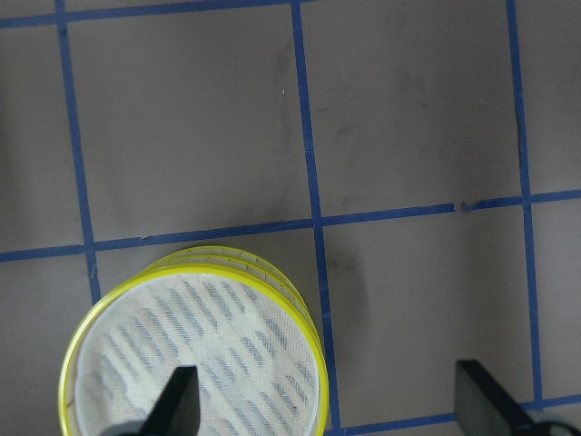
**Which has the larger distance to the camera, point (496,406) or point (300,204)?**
Point (300,204).

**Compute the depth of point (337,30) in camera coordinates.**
~17.7 inches.

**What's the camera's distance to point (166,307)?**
~14.4 inches.

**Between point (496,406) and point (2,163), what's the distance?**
~19.6 inches.

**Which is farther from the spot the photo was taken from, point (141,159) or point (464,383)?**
Point (141,159).

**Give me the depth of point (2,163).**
~17.2 inches.

